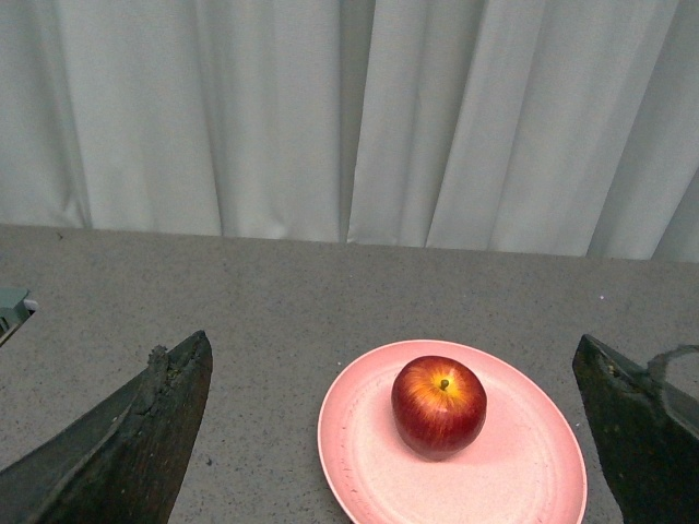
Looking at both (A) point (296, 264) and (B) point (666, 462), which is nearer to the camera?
(B) point (666, 462)

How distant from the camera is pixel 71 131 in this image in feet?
2.041

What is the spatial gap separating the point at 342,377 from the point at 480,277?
0.307 metres

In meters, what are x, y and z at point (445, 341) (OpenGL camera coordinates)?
(0.115, -0.086, -0.522)

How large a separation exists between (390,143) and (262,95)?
0.184m

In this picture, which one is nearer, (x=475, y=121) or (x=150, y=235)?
(x=475, y=121)

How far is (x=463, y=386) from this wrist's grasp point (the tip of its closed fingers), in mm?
288

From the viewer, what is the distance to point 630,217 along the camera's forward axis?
0.688 metres

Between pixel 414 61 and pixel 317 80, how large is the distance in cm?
12.6

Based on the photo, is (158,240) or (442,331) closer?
(442,331)

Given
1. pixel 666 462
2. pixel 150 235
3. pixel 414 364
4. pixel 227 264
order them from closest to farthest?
pixel 666 462, pixel 414 364, pixel 227 264, pixel 150 235

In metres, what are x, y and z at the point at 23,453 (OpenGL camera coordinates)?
(-0.279, -0.158, -0.371)

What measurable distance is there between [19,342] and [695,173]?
93.6 cm

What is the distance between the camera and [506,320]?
56.4 cm

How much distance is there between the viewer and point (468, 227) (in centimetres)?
68.3

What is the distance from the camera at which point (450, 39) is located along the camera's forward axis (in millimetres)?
545

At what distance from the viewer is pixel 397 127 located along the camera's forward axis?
591 mm

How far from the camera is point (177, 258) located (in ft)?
2.079

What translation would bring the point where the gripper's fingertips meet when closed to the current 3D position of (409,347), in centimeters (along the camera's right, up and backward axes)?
(5.5, -6.6, -36.8)

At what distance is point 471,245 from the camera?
704mm

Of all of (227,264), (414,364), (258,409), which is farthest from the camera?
(227,264)

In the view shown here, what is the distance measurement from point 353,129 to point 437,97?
0.122 m

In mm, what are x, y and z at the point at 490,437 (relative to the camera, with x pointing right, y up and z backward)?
(132, -156, -402)

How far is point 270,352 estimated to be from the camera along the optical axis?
1.606 feet

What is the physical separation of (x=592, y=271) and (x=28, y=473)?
752 mm

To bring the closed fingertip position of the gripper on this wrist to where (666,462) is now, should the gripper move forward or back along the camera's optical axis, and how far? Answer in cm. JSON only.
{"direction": "back", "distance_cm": 2.8}

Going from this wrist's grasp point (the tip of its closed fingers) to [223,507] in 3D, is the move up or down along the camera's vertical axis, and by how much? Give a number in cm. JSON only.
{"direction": "down", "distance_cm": 17.0}
